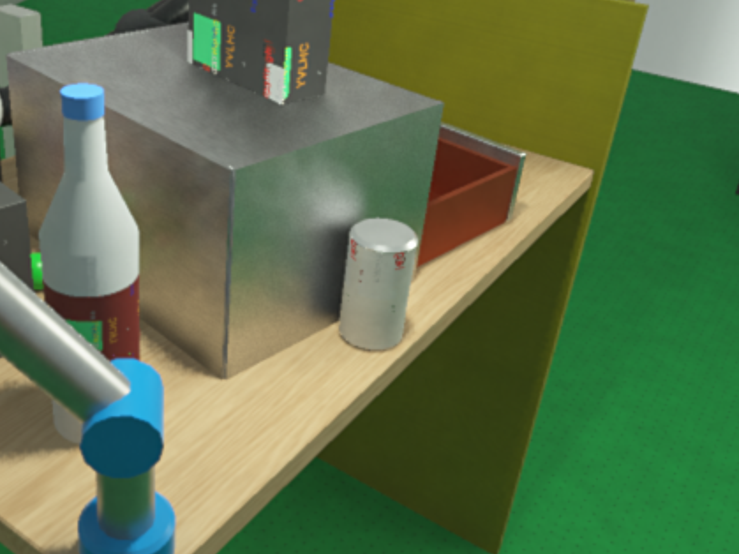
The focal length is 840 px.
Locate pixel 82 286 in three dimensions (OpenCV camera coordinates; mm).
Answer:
(-217, 8, 614)

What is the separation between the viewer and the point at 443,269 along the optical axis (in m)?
1.027

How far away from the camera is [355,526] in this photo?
1.790 metres

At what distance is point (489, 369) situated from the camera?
1.601 meters

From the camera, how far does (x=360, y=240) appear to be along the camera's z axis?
0.810 m

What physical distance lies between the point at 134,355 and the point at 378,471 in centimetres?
124.9

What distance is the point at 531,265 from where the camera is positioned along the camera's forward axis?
1.469m

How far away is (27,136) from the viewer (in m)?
0.902

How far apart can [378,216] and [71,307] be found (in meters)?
0.356

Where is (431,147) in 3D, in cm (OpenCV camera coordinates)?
(6.4, -13.8, 89.8)

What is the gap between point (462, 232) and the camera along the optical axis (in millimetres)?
1060

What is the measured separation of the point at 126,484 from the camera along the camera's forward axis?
0.551 m

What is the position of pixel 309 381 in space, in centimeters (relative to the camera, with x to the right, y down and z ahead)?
(-5.8, 10.0, 80.9)

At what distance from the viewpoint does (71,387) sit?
0.501 m
